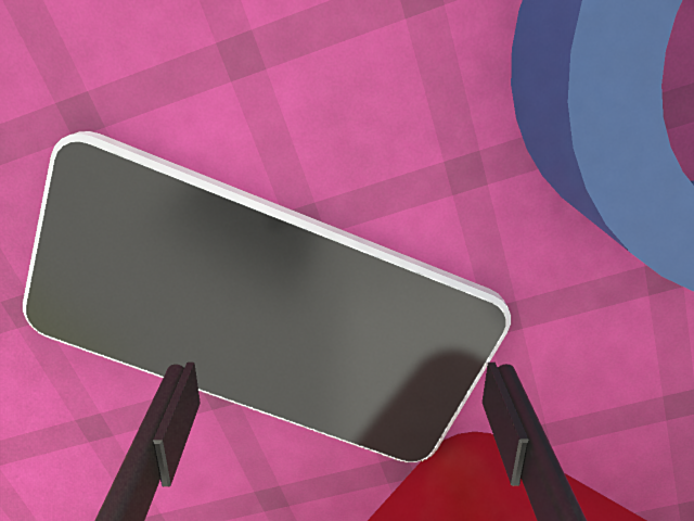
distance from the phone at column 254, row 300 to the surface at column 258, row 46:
7.8 cm
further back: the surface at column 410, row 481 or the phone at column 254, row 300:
the surface at column 410, row 481
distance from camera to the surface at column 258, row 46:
15.5 cm
